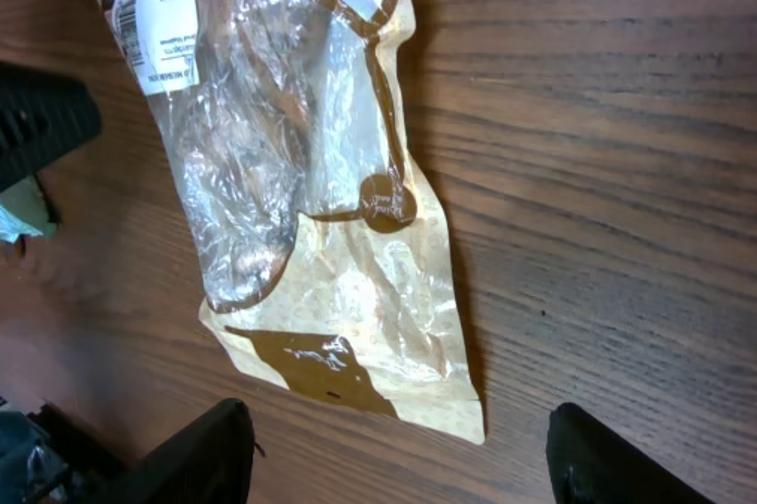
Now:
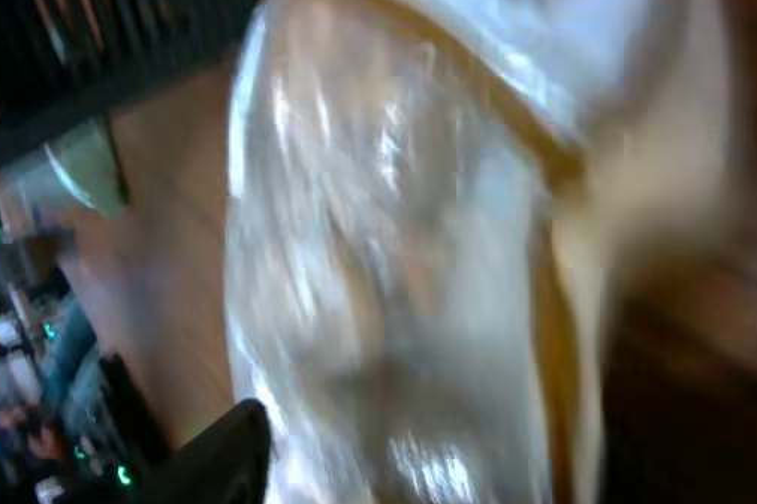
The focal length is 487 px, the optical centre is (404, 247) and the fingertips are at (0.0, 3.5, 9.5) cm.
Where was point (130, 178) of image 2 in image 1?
[58, 196]
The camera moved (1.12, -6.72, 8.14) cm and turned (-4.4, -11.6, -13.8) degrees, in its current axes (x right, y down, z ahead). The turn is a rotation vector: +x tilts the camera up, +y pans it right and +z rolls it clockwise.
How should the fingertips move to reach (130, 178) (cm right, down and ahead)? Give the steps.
In image 1: (58, 196)
Lens distortion: small
With the camera's turn undone = (58, 196) rotated by (4.4, 11.6, 13.8) degrees = (208, 103)
Parallax in x = 208 - 130 = 78 px
Pixels from centre = 208 - 404 = -196 px
Depth = (focal length × move right - pixels from centre × move ahead) / parallax = (487 × 1.12 - (-196) × 8.14) / 78 = (545.44 - (-1595.44)) / 78 = 2140.88 / 78 = 27.4 cm
Right of the camera = (x - centre x) × depth / focal length = (130 - 404) × 27.4 / 487 = -15.4 cm
Down from the camera = (y - centre y) × depth / focal length = (178 - 247) × 27.4 / 487 = -3.9 cm
From the fingertips = (right, down, depth) - fingertips = (-15.4, -3.9, 27.4) - (0.0, 3.5, 9.5) = (-15.4, -7.4, 17.9) cm
Between the fingers? no
